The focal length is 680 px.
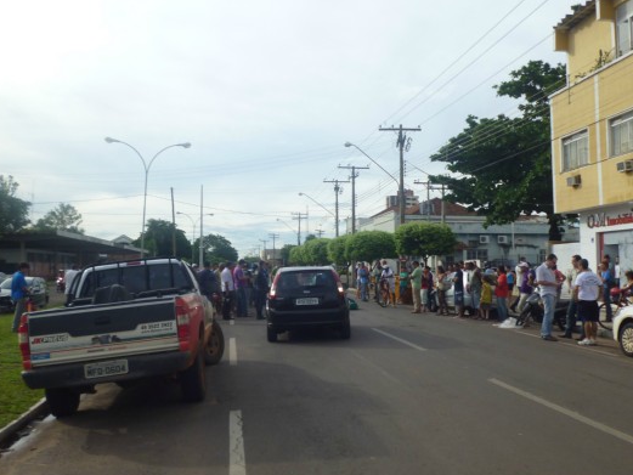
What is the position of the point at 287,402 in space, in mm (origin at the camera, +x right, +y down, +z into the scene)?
(-352, 2000, 8312)

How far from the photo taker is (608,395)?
8545 mm

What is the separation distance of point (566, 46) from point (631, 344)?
15.5 metres

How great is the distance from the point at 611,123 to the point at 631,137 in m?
1.11

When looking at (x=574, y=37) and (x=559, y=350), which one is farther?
(x=574, y=37)

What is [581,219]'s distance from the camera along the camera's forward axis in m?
24.0

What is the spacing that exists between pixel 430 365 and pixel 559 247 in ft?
57.4

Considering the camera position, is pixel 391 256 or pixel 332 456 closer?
pixel 332 456

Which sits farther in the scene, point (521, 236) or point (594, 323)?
point (521, 236)

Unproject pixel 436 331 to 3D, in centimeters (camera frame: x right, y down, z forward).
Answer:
(295, 229, 1678)

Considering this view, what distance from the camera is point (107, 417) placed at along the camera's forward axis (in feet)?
26.3

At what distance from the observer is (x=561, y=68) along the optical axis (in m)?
36.3

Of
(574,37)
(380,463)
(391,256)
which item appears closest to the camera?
(380,463)

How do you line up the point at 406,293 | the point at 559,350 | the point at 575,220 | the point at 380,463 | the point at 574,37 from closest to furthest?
1. the point at 380,463
2. the point at 559,350
3. the point at 574,37
4. the point at 406,293
5. the point at 575,220

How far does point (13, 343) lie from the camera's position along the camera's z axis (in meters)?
14.6

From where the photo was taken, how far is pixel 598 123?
21.8 m

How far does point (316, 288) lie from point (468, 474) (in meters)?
9.43

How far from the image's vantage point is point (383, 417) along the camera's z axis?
24.4 ft

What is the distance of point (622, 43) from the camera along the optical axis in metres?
21.5

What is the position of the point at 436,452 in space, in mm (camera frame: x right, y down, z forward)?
(1059, 1894, 6042)

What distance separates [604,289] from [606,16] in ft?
31.5

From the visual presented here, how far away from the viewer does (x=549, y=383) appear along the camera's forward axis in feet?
30.7

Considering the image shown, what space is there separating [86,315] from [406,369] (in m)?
5.13
